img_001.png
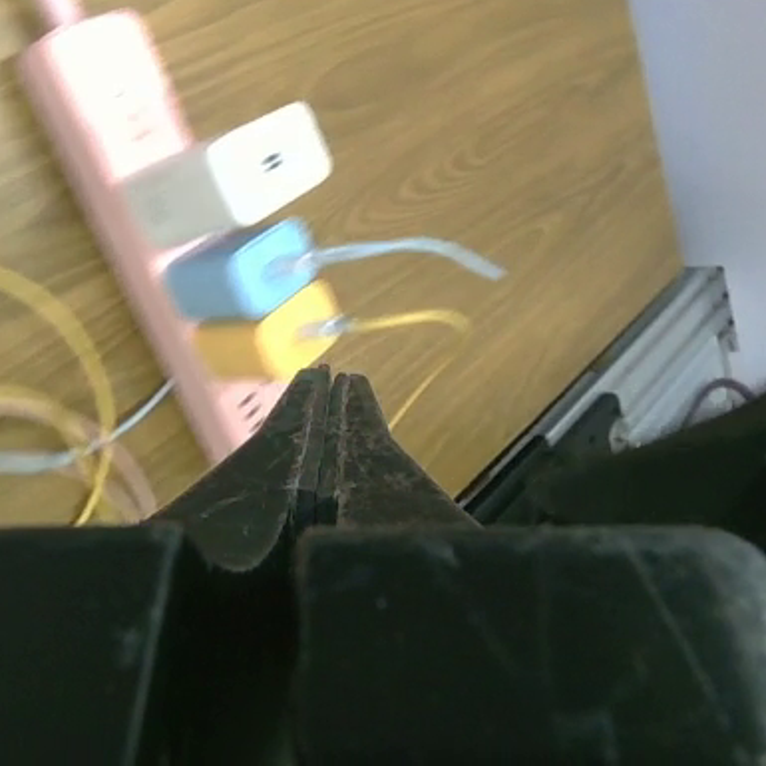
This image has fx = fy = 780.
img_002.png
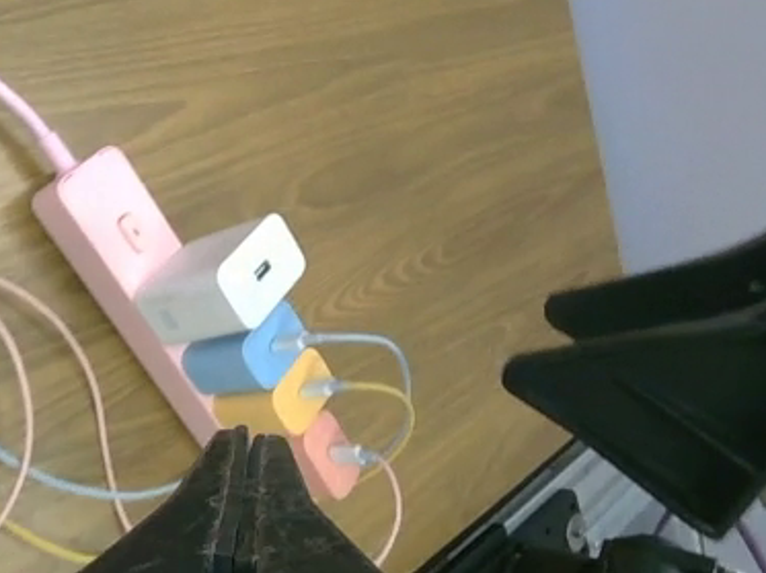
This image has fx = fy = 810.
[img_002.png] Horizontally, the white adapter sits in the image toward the left.
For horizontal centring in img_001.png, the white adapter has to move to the right.
